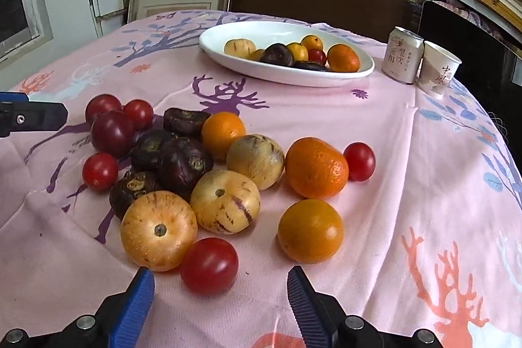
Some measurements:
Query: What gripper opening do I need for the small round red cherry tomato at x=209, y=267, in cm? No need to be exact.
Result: 3 cm.
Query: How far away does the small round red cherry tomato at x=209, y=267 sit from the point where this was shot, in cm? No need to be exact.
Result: 13 cm.
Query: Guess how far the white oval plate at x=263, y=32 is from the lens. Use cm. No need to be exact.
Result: 39 cm.
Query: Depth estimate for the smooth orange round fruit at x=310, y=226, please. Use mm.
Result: 132 mm.
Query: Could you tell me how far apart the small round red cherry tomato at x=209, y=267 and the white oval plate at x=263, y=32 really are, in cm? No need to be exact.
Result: 44 cm.
